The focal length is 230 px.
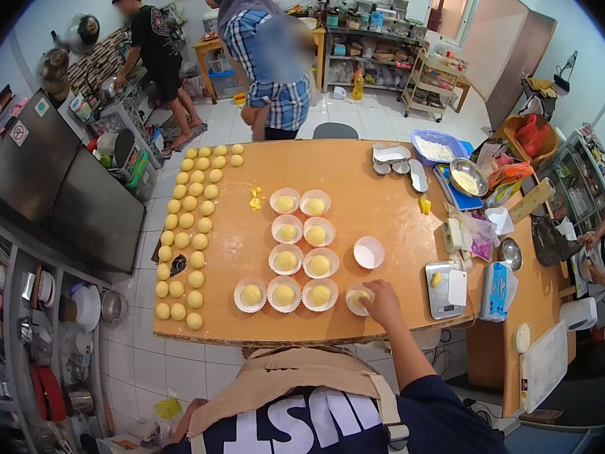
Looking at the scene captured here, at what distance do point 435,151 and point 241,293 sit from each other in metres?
0.919

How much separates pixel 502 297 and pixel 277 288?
0.699 meters

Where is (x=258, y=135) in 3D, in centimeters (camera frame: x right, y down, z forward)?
(-19.2, -40.0, 94.8)

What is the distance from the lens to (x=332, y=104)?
6.972 feet

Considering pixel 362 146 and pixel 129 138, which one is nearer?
pixel 362 146

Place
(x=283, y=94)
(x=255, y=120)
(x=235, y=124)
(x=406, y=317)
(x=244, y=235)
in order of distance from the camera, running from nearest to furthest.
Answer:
(x=406, y=317) → (x=244, y=235) → (x=283, y=94) → (x=255, y=120) → (x=235, y=124)

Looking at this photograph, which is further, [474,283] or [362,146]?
[362,146]

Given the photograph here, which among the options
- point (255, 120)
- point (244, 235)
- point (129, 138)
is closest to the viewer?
point (244, 235)

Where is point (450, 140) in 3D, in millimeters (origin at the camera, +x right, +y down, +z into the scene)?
(642, -383, 814)

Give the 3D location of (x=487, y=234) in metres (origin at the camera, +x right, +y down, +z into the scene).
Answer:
(0.609, 0.019, 0.590)

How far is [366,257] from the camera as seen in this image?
64.7 cm

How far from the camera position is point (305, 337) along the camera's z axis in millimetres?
574

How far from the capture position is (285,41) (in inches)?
23.33

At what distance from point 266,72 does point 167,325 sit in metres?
0.850

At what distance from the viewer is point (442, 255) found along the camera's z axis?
0.658 metres

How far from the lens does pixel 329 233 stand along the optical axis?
0.686m

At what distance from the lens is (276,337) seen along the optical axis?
57.7 centimetres

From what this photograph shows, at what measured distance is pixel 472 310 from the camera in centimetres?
56.5

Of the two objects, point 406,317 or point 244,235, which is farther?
point 244,235

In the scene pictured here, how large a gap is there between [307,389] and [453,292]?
57.6 centimetres

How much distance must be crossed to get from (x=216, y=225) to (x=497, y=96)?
3609 mm

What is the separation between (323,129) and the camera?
1251 millimetres

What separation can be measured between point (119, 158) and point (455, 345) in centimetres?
255.0
